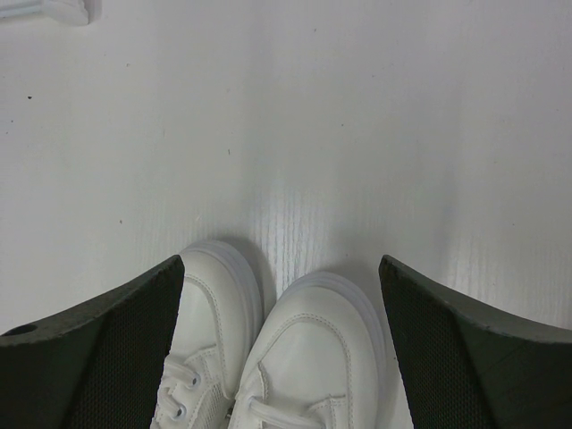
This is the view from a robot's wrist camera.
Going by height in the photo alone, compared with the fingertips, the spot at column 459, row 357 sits lower.
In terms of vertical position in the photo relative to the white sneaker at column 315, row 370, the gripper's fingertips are further up.
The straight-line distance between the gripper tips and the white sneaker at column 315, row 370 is 84 millimeters.
